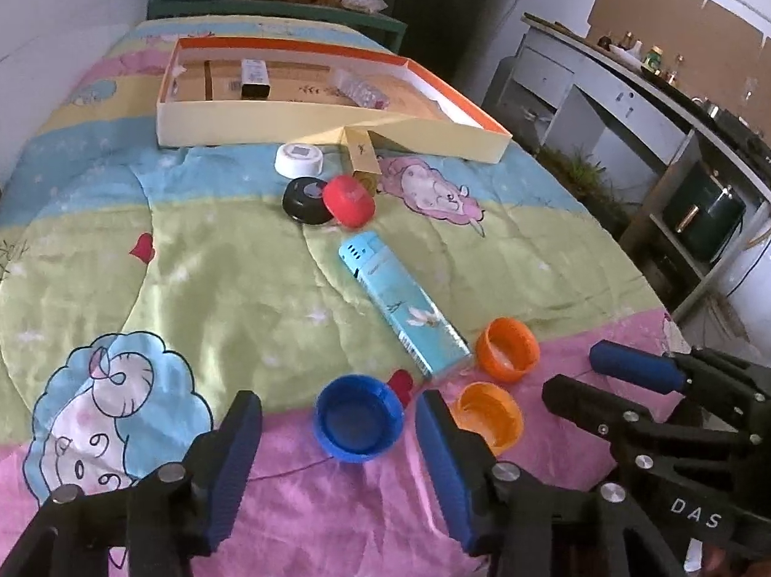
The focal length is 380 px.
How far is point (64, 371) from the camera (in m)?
0.113
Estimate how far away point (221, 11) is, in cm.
79.3
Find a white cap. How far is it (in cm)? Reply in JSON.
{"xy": [295, 158], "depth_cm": 21.7}
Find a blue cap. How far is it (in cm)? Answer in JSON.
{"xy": [356, 413], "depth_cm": 12.9}
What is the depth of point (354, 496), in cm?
11.3
